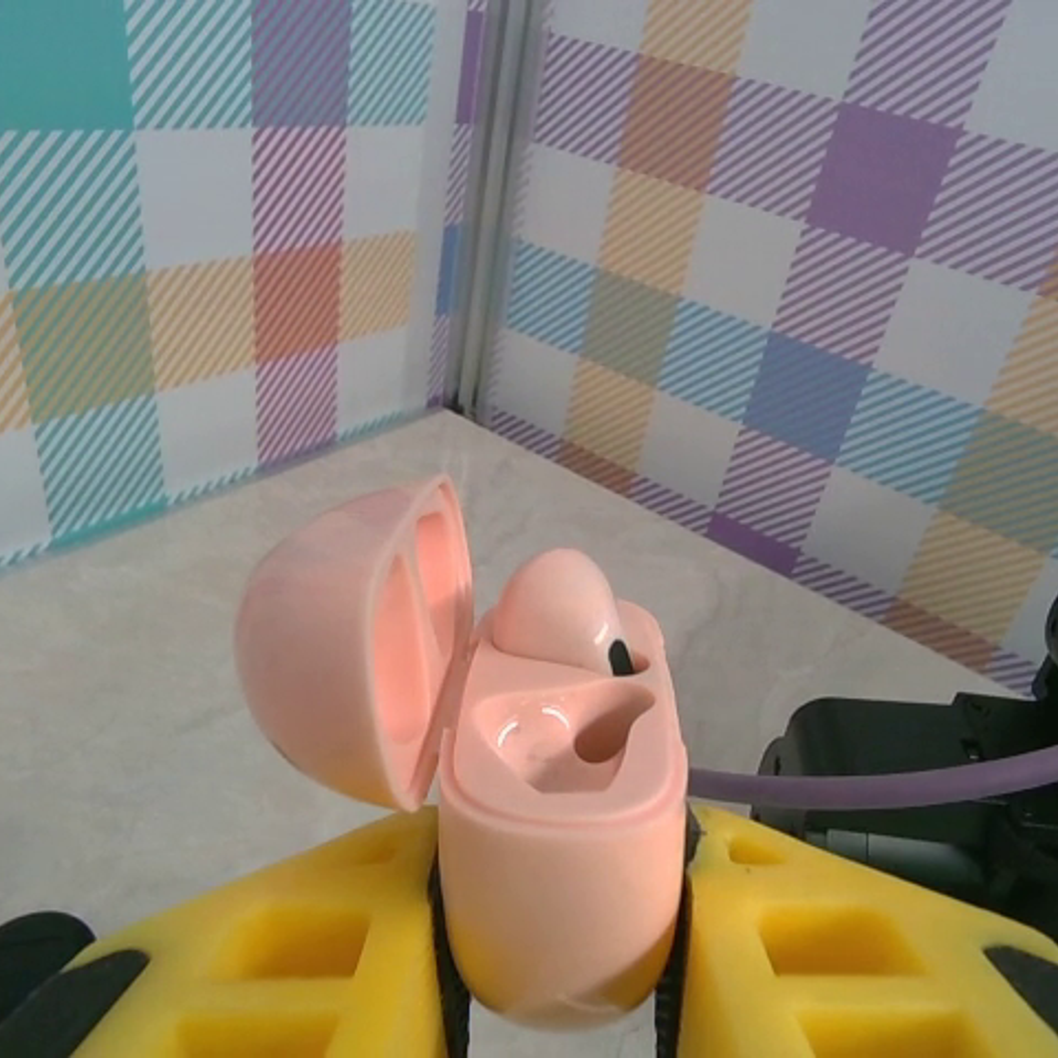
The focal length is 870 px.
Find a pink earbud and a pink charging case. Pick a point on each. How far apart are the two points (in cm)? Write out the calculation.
Pink earbud: at (556, 611), depth ≈ 8.9 cm
Pink charging case: at (375, 682), depth ≈ 7.4 cm
Gap across the image ≈ 1.6 cm
Depth gap = 8.9 − 7.4 = 1.5 cm
Straight-line distance = √(gap across the image² + depth gap²) = √(1.6² + 1.5²) = 2.2 cm
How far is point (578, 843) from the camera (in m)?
0.067
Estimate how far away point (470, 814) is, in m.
0.069
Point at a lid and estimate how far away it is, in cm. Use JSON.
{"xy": [360, 607], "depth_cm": 7.3}
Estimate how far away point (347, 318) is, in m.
0.750
